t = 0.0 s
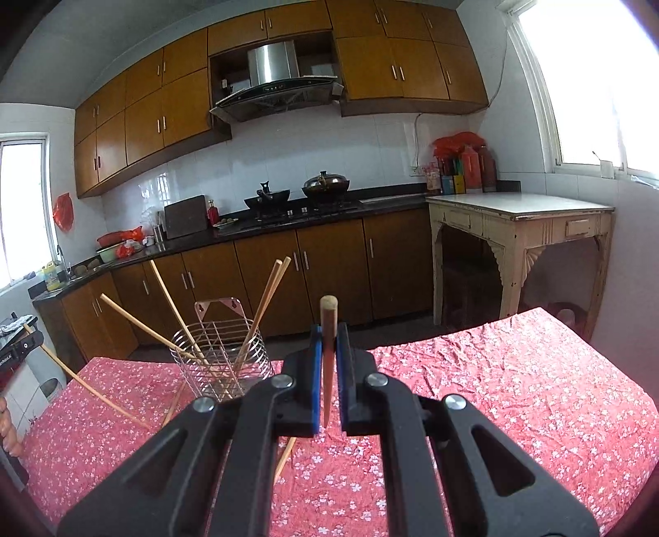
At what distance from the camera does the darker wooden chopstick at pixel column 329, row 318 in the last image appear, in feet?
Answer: 0.3 feet
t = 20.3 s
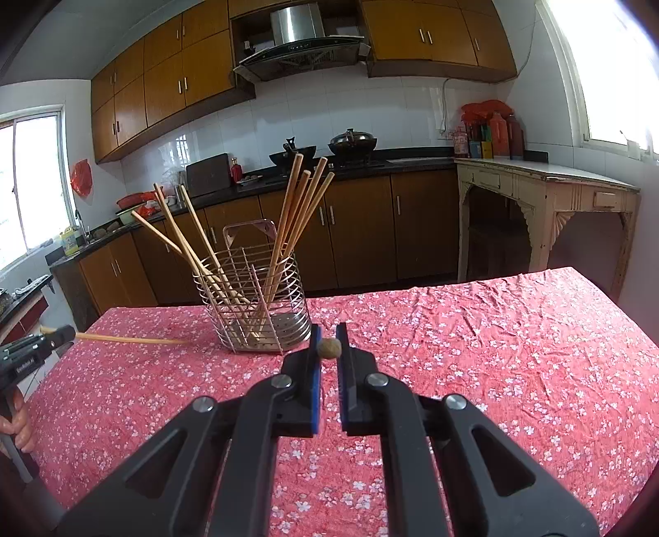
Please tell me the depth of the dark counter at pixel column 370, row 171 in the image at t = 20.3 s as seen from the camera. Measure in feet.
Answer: 4.2 feet
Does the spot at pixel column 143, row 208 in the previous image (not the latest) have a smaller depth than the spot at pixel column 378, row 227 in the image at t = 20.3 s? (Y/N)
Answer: N
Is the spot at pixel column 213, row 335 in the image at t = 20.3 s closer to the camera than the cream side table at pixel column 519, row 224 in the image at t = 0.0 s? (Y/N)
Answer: Y
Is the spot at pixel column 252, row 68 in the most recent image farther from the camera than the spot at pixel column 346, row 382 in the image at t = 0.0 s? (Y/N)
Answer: Y
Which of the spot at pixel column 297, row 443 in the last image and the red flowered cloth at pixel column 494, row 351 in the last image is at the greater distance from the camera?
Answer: The red flowered cloth at pixel column 494, row 351 in the last image
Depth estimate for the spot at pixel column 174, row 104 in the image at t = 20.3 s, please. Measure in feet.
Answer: 4.2 feet
